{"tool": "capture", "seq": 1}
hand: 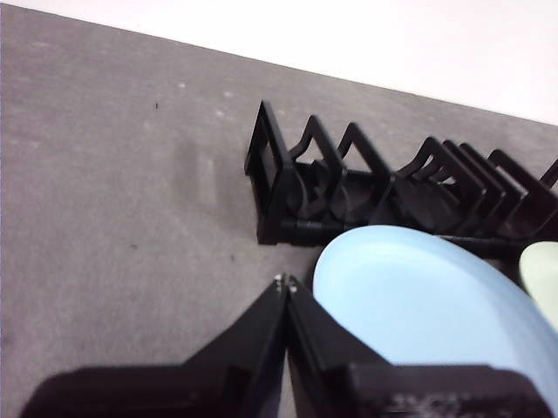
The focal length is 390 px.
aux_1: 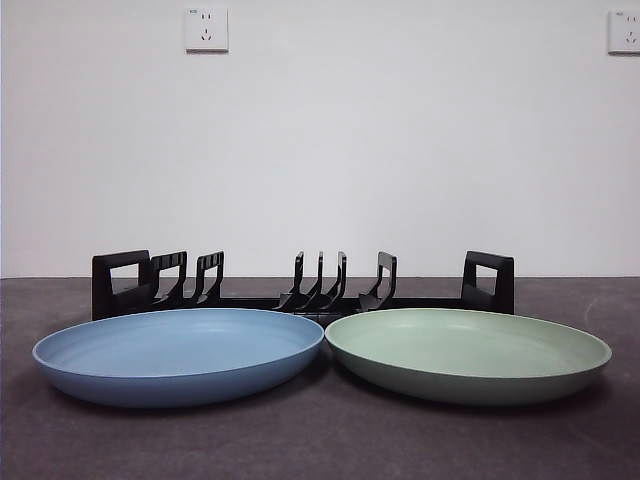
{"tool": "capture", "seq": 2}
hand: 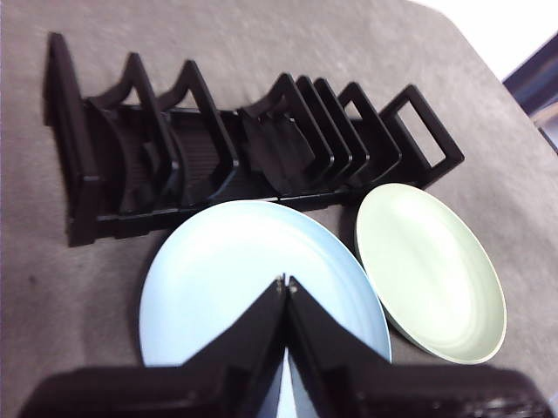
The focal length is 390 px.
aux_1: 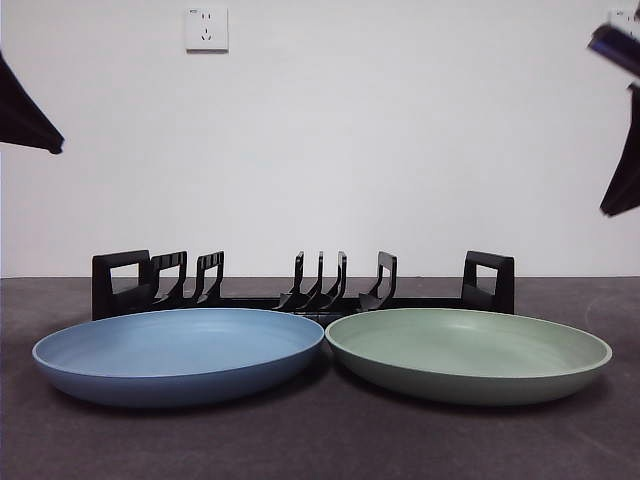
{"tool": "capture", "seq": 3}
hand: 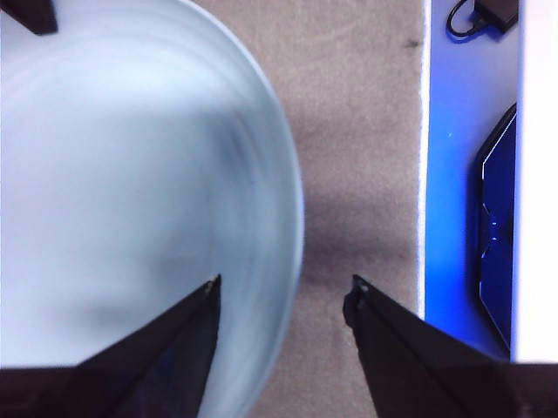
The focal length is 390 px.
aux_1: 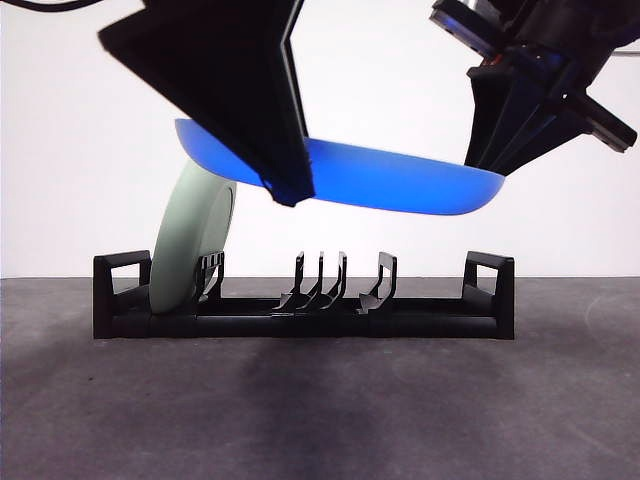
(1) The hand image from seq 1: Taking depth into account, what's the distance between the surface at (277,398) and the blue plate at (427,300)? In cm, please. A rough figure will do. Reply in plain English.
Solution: I get 26 centimeters.
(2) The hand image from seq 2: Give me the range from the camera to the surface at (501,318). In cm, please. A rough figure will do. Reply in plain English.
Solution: I'd say 42 centimeters.
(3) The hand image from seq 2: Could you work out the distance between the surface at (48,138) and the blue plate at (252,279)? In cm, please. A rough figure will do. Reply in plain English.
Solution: Close to 19 centimeters.
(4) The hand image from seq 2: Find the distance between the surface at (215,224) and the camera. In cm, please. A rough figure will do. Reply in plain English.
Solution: It's roughly 32 centimeters from the lens.
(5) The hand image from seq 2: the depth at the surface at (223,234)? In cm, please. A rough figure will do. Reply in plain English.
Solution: Looks like 32 centimeters.
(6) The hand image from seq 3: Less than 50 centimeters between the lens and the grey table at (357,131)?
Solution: yes
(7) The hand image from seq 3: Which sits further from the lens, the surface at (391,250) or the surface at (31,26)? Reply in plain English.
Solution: The surface at (391,250) is more distant.
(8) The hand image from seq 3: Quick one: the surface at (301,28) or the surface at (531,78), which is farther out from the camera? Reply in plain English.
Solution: Farther: the surface at (301,28)
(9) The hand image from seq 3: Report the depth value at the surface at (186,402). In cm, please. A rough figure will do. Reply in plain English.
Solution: The camera is 10 centimeters from the surface at (186,402).
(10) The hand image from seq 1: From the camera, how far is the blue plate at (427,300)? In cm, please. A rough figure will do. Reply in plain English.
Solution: Somewhere near 34 centimeters.
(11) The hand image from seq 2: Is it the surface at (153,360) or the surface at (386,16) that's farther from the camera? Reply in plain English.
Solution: The surface at (386,16) is more distant.
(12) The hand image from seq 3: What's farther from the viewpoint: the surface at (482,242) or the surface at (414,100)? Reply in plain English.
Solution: The surface at (482,242) lies farther out.
